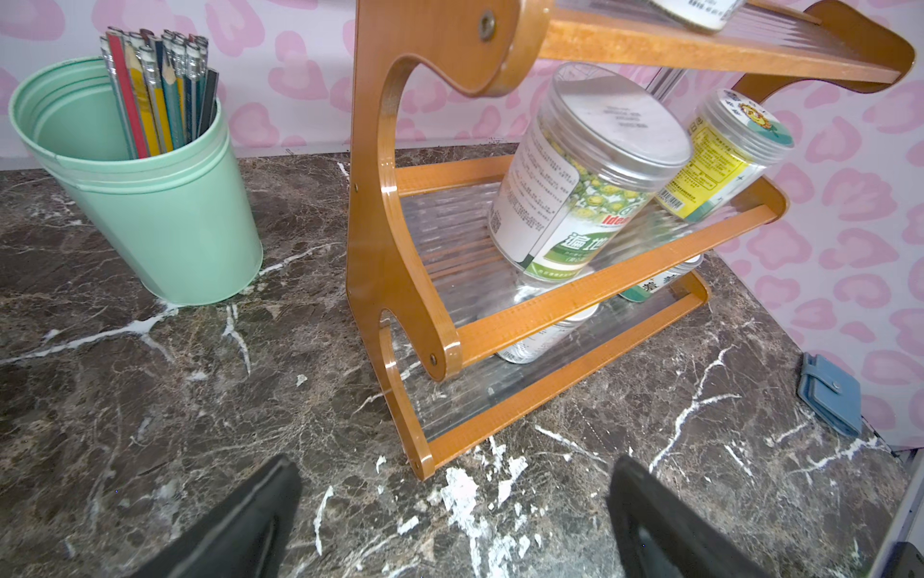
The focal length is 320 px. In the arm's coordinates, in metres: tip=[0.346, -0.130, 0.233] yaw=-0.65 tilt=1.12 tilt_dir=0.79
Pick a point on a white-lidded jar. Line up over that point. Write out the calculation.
White-lidded jar: at (604, 147)
Where the gripper would land: (383, 516)
Gap right in the picture ≈ 0.067 m
Gap up in the picture ≈ 0.126 m
Picture right, in the arm's axes = (cos(yaw), sin(yaw)) = (cos(-0.65), sin(-0.65)) = (0.796, -0.605)
Picture up, in the arm's axes = (-sin(yaw), cos(yaw)) = (0.605, 0.796)
Move = gap right × picture right + gap up × picture up = 0.067 × (0.796, -0.605) + 0.126 × (0.605, 0.796) = (0.130, 0.060) m
Goal = tip + move = (0.346, -0.130) + (0.130, 0.060) = (0.476, -0.070) m
Length of the move = √(0.130² + 0.060²) = 0.143 m
Lined up already (within 0.02 m)? 0.143 ≥ 0.02, so no
